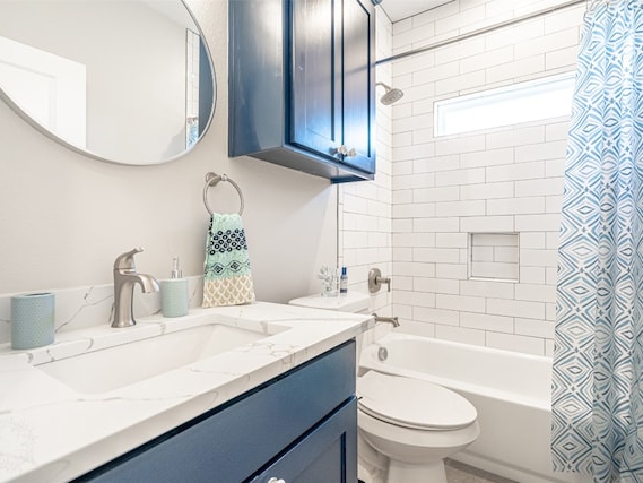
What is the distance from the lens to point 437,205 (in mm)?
2274

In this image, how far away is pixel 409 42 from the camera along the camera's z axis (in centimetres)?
237

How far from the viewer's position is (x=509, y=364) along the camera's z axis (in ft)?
6.37

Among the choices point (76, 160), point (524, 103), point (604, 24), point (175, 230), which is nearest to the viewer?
point (76, 160)

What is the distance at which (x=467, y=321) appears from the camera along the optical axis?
2.16m

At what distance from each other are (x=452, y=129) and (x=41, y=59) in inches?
86.5

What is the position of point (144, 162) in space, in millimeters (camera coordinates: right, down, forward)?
(-497, -222, 938)

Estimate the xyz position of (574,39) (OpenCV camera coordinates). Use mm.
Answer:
(1444, -1153, 1837)

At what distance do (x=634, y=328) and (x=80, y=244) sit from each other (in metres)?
1.81

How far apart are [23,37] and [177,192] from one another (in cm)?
47

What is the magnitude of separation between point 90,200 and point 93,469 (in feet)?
2.19

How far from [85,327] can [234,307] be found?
382mm

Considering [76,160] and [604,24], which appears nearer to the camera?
[76,160]

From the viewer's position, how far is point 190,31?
1.06 meters

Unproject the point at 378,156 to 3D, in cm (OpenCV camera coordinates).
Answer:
(39, -59, 227)

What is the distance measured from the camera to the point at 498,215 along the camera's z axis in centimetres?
206

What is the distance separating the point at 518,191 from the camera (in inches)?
78.6

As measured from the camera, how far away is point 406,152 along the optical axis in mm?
2402

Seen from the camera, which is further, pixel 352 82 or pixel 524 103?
pixel 524 103

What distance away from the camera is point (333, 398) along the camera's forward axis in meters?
0.78

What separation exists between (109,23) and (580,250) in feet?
5.88

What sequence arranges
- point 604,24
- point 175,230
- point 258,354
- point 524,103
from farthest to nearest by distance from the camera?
point 524,103
point 604,24
point 175,230
point 258,354

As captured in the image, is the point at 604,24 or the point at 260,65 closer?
the point at 260,65
